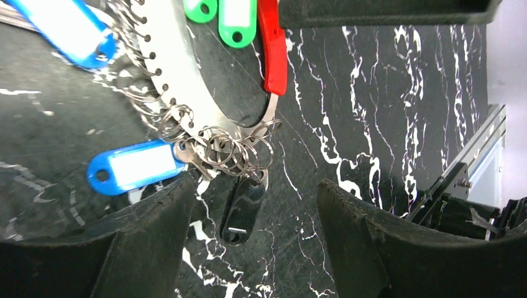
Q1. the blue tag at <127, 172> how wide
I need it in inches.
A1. 0.9 inches

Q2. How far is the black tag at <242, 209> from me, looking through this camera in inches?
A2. 7.0 inches

